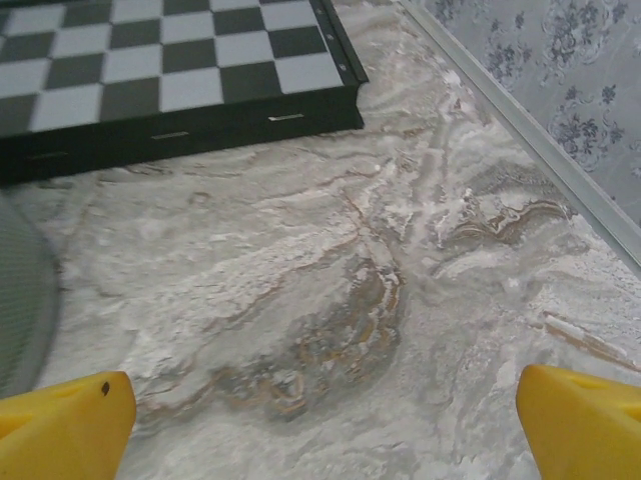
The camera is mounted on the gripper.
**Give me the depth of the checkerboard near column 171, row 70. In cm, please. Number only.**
27.2

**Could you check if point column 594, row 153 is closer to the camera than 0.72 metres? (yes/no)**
Yes

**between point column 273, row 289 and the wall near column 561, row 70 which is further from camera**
wall near column 561, row 70

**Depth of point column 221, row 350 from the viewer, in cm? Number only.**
20.4

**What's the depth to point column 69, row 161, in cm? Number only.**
26.2

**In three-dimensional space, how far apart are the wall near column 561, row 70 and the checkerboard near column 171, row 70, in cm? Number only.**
31.2

